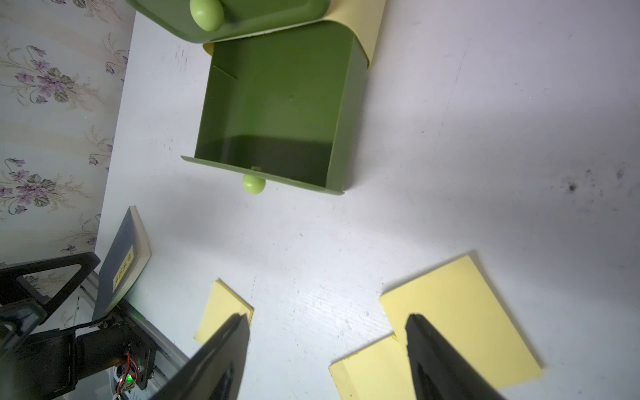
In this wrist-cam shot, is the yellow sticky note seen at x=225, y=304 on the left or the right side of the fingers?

left

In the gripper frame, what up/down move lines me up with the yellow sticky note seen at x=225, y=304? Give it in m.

down by 0.159

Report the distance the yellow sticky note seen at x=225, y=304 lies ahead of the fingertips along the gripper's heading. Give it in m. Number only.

0.141

